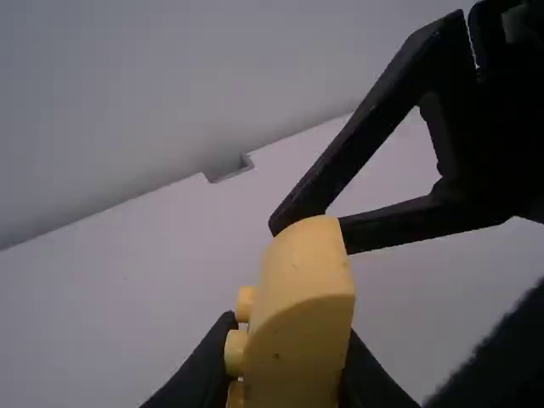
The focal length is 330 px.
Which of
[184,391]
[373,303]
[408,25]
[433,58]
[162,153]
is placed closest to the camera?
[184,391]

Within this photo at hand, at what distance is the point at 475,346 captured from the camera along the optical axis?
30.0 cm

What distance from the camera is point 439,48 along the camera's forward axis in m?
0.09

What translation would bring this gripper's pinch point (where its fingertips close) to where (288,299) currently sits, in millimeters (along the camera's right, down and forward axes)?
(1, -18, -35)

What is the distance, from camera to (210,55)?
380 mm

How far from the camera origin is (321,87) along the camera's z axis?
0.50 m

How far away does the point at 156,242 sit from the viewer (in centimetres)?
38.1

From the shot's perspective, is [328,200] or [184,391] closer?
[184,391]

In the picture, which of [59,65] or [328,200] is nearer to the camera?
[328,200]

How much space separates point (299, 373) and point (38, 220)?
0.45 metres

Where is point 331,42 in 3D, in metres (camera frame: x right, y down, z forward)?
(0.072, -0.226, 0.453)

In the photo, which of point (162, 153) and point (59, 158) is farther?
point (162, 153)

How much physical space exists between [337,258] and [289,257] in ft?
0.03

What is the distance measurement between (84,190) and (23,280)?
0.391ft

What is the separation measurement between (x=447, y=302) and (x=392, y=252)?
0.239 ft

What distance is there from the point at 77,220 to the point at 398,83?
1.484 ft

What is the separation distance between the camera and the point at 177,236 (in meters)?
0.39

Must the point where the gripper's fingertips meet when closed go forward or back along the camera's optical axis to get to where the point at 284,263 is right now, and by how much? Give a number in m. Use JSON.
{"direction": "back", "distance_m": 0.024}

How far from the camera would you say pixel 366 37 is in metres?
0.48

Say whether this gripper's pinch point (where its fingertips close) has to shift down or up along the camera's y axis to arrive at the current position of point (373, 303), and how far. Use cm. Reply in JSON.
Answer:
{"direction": "down", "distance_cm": 6.1}

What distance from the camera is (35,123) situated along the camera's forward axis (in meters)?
0.33

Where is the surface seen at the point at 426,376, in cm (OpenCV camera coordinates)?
(12.7, 14.7, 28.5)

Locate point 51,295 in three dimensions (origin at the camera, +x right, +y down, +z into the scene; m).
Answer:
(-0.237, 0.092, 0.341)

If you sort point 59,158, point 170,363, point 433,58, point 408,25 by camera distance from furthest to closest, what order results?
point 408,25 > point 59,158 > point 170,363 > point 433,58

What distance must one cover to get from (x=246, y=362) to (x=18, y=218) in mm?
447

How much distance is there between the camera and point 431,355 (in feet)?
0.97

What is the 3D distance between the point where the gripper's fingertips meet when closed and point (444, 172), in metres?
0.07
